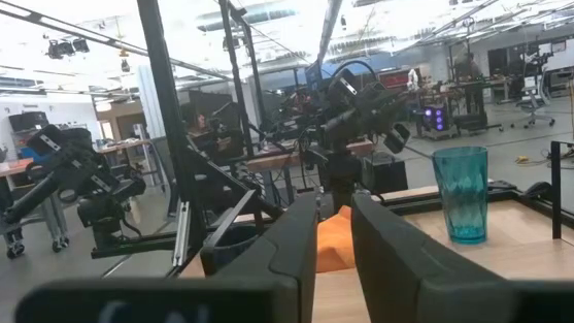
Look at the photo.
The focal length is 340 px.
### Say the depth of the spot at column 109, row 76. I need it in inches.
~171.4 inches

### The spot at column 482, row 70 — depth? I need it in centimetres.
~417.8 centimetres

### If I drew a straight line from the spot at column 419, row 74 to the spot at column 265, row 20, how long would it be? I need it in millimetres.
~2113 millimetres

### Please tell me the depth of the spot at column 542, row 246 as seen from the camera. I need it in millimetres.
~516 millimetres

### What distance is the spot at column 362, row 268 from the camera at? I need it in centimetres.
~9.3 centimetres

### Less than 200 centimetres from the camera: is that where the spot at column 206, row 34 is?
No

